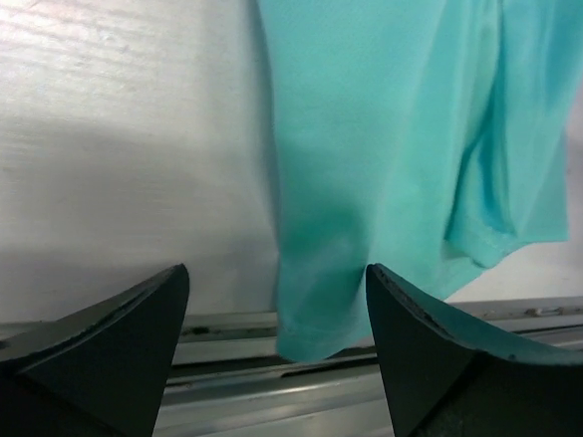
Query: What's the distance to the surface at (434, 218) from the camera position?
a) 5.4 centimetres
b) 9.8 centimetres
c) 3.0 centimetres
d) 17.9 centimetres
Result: d
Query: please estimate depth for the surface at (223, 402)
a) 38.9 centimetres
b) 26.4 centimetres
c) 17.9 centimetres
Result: c
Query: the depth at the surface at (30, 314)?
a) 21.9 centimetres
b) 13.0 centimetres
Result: b
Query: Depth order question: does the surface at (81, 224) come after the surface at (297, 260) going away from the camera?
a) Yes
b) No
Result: b
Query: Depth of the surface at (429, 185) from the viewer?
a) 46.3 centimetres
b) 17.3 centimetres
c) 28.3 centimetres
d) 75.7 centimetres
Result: b
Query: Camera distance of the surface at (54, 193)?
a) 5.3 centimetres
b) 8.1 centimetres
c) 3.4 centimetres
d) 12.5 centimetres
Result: d
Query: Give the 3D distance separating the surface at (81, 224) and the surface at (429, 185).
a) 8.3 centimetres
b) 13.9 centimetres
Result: b
